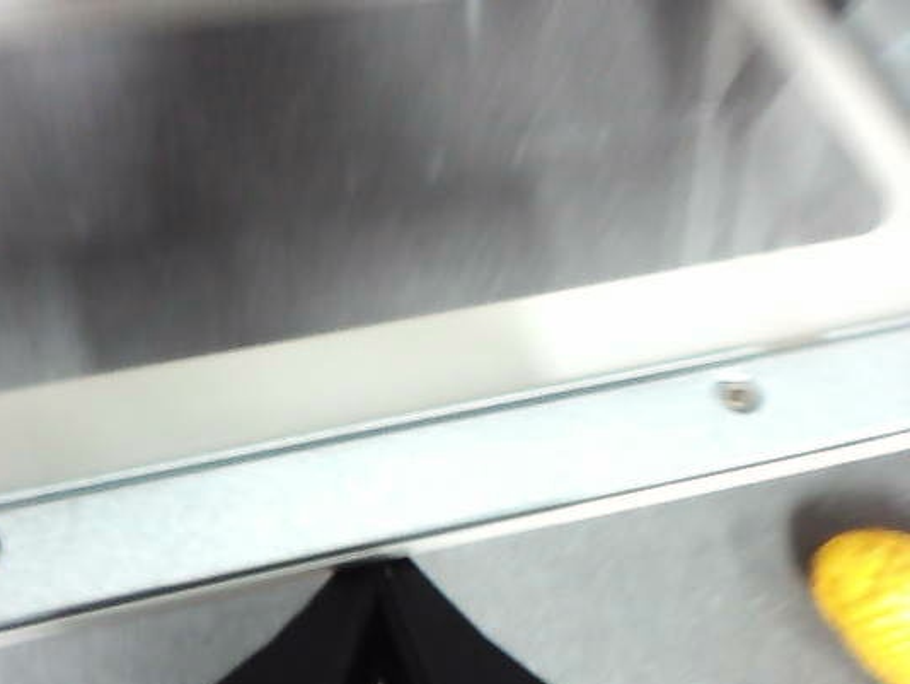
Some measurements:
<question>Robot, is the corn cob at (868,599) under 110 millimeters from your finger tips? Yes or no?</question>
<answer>no</answer>
